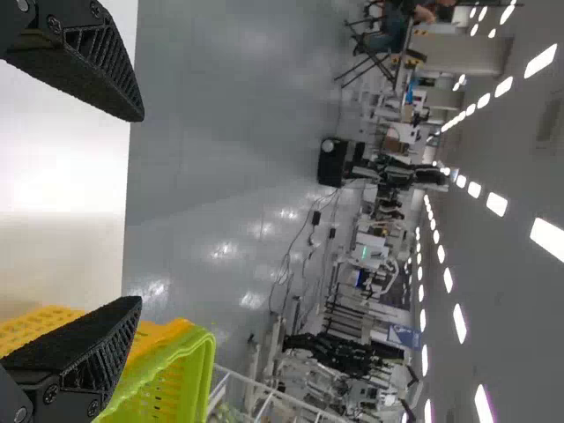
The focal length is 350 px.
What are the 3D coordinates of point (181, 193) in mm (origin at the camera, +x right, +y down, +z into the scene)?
(-531, -78, 1836)

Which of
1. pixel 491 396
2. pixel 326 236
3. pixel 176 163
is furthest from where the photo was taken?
pixel 326 236

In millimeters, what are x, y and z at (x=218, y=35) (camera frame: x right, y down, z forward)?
(-338, -924, 1842)

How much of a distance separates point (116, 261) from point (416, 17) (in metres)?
4.356

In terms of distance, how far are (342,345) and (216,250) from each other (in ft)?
9.090

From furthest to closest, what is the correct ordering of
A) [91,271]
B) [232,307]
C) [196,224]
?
[232,307]
[196,224]
[91,271]

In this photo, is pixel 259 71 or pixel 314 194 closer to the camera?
pixel 259 71

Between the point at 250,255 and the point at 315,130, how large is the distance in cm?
171.9

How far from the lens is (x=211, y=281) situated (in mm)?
2381

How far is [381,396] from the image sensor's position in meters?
3.346

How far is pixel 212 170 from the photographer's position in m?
2.084

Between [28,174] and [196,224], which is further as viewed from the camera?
[196,224]

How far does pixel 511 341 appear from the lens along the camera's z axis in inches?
163.19

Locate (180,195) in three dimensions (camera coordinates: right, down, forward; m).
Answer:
(-0.535, -0.069, 1.831)

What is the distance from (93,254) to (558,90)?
5.780 metres

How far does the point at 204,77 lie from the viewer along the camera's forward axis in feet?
5.948

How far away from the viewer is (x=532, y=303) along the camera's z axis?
384.4 centimetres

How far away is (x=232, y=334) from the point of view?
115.55 inches

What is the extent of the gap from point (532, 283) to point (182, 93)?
169.82 inches

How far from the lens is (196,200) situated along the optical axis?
1.987m

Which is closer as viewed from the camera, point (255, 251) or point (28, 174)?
point (28, 174)

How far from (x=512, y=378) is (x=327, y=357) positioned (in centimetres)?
210.0

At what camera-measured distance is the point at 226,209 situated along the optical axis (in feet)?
7.691
